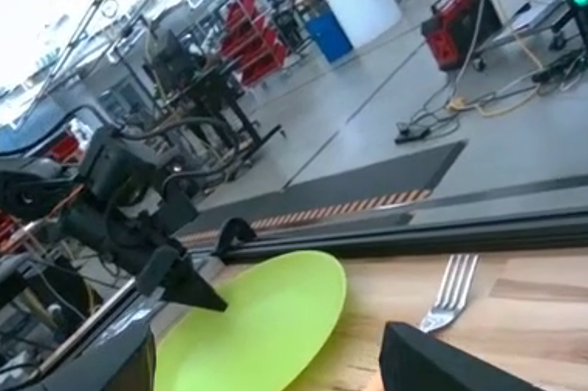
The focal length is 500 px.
The distance separating the plate @ [249, 350] from the fingertips is 38.5 centimetres.
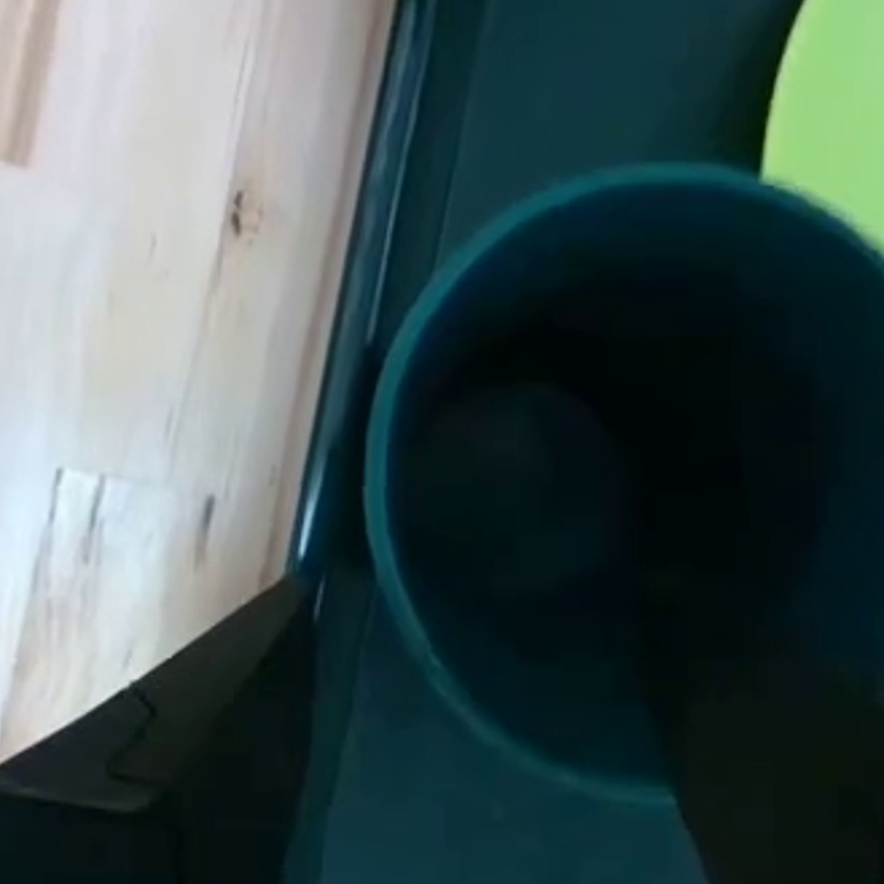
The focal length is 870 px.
The distance separating the cup @ [683, 455] from the fingertips is 9.5 centimetres.
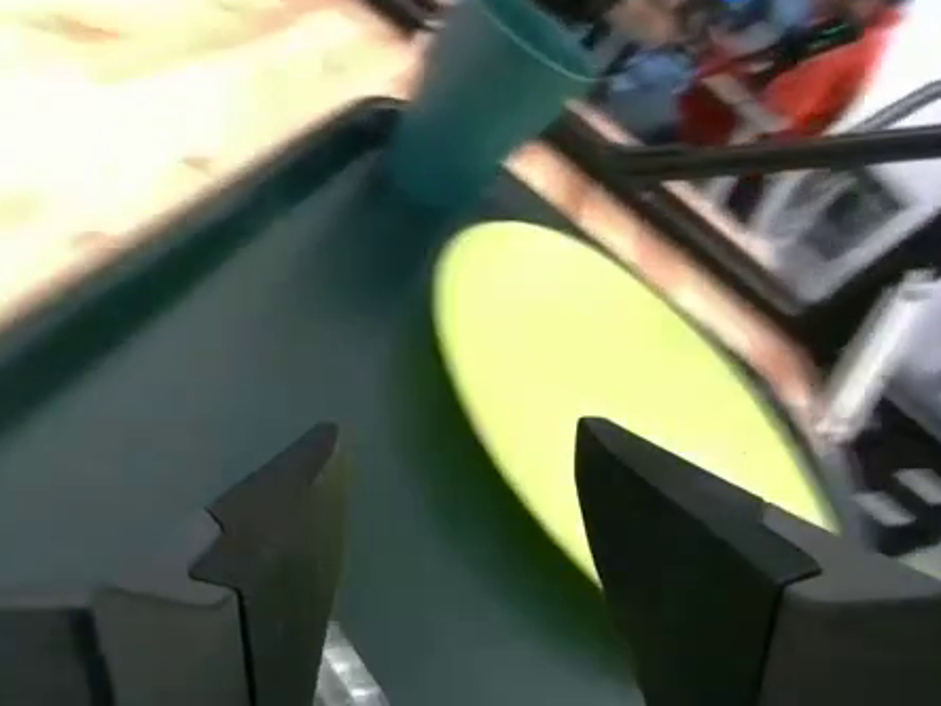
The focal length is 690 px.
The distance separating the teal cup from the fingertips is 26.5 centimetres.
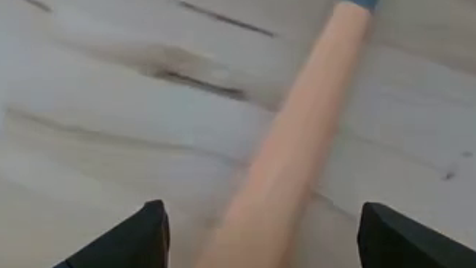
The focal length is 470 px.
The distance separating the fork @ [290, 156] from the fingertips is 2.4 centimetres.
